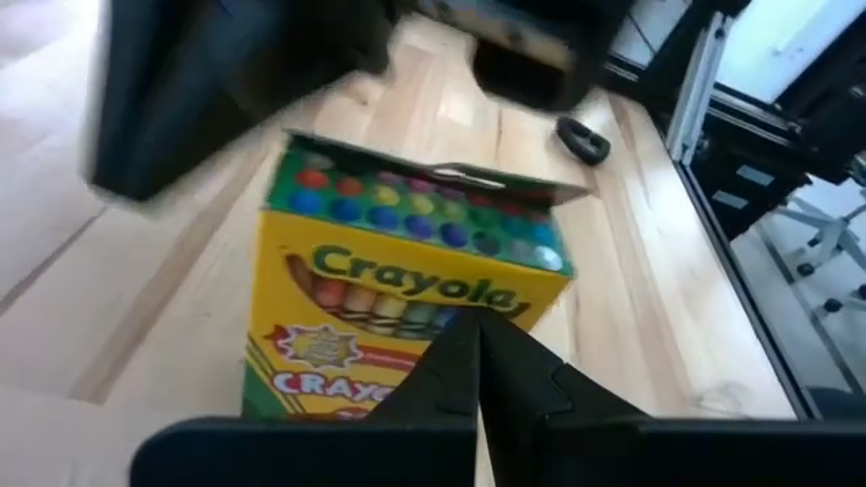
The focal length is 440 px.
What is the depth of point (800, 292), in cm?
215.7
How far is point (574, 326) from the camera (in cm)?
22.8
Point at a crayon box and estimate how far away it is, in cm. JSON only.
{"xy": [405, 318], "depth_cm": 10.8}
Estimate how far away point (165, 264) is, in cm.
17.6
